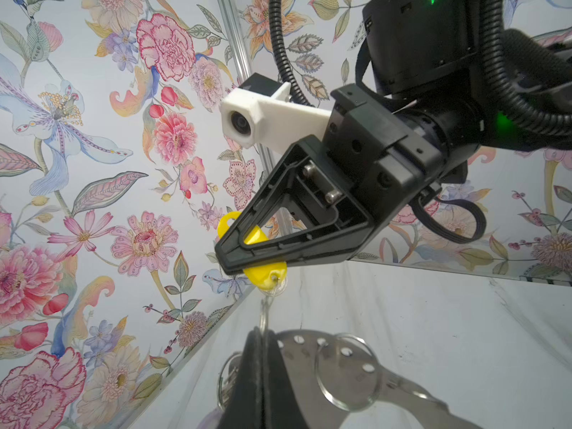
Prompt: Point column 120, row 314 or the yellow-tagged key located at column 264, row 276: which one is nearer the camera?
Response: the yellow-tagged key located at column 264, row 276

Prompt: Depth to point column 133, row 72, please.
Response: 51.1 centimeters

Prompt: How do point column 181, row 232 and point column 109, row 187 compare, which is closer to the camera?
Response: point column 109, row 187

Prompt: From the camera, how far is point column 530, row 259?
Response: 62.2 centimeters

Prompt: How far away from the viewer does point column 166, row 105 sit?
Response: 57.7 centimeters

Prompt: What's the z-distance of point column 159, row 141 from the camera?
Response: 56.1 centimeters

